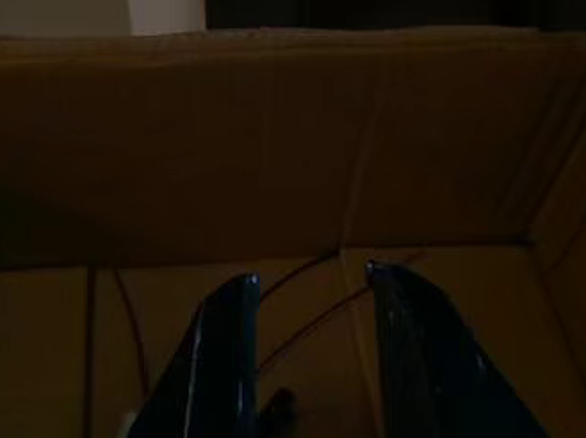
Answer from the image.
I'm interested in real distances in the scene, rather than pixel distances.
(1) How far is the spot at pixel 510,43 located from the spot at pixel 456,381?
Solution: about 27.0 centimetres
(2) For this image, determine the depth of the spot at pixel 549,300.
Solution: about 41.2 centimetres
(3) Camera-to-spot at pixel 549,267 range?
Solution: about 41.2 centimetres
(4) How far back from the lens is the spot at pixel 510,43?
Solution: about 32.0 centimetres
